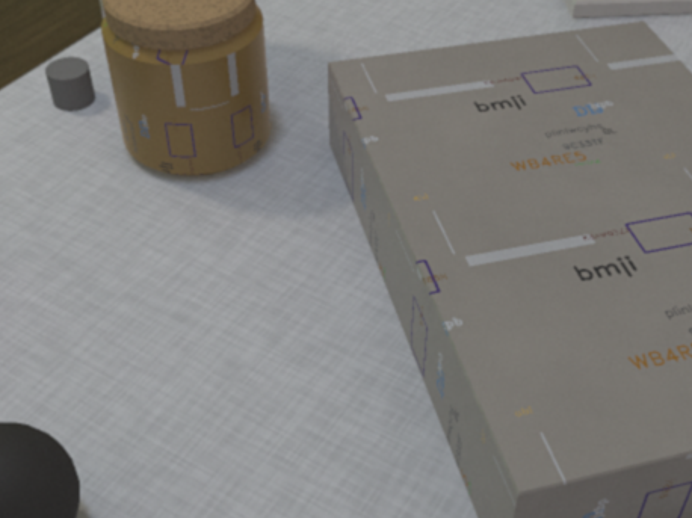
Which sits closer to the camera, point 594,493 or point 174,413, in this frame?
Looks like point 594,493.
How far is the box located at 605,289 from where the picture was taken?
That's 0.408 metres.
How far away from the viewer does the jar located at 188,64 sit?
0.501 metres from the camera.
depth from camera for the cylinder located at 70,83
Depth: 0.591 metres.
